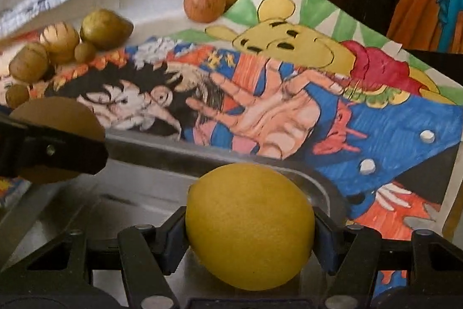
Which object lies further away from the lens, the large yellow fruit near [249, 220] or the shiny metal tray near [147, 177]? I think the shiny metal tray.
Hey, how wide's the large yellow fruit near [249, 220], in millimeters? Just about 49 mm.
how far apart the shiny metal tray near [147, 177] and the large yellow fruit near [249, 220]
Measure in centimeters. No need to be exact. Roughly 12 cm.
